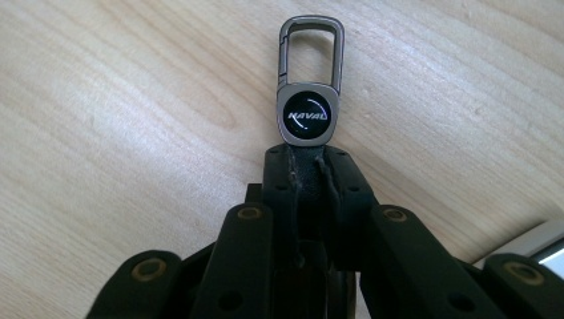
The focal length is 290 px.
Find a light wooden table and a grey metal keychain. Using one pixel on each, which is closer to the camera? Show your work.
Light wooden table: at (120, 120), depth ≈ 11.2 cm
Grey metal keychain: at (307, 100), depth ≈ 8.3 cm
Compare the depths: 8.3 < 11.2
Closer: grey metal keychain
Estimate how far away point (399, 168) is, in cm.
11.1
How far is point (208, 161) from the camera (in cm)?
11.3
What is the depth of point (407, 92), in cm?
10.7
